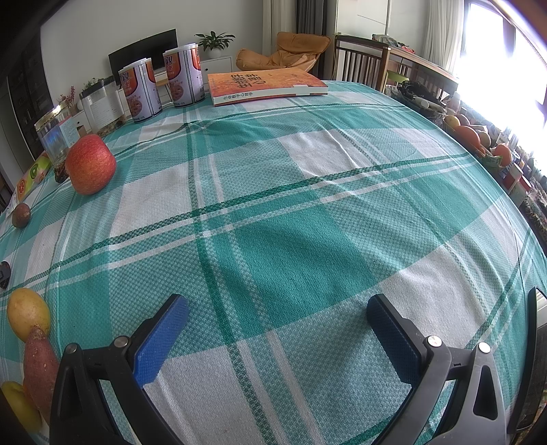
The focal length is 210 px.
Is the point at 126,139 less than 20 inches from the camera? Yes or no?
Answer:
Yes.
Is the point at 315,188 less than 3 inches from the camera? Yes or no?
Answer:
No.
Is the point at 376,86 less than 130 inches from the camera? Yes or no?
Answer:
Yes.
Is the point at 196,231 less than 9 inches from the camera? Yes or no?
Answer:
Yes.
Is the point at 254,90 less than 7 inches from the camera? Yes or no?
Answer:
No.
